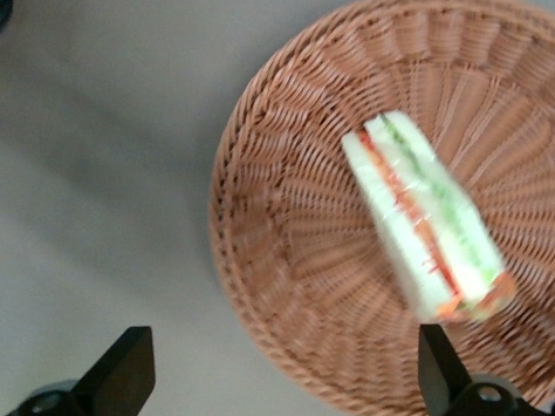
the sandwich width estimate (inches) ... 2.2
camera depth of the basket (inches) ... 12.4
